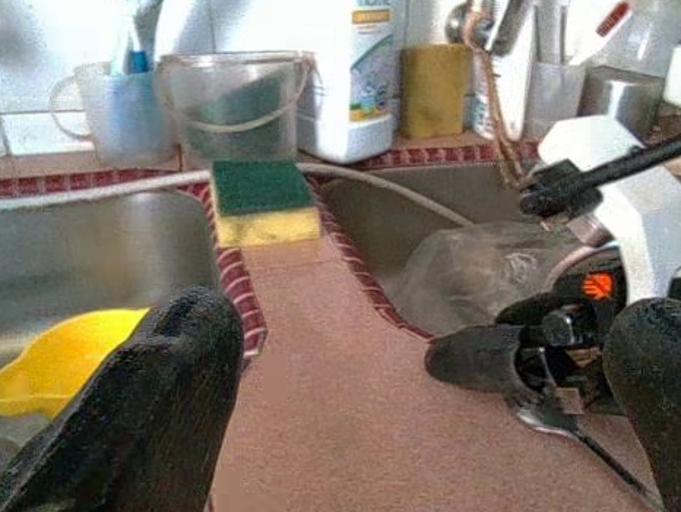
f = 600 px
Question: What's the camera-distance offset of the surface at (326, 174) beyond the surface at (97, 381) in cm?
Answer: 44.8 cm

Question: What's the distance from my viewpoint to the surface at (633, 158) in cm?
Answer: 16.4 cm

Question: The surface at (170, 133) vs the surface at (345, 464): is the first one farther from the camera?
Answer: yes

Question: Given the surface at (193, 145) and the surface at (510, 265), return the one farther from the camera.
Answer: the surface at (510, 265)

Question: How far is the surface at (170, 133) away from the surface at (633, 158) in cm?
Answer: 44.4 cm

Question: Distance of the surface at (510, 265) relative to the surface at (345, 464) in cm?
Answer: 38.4 cm

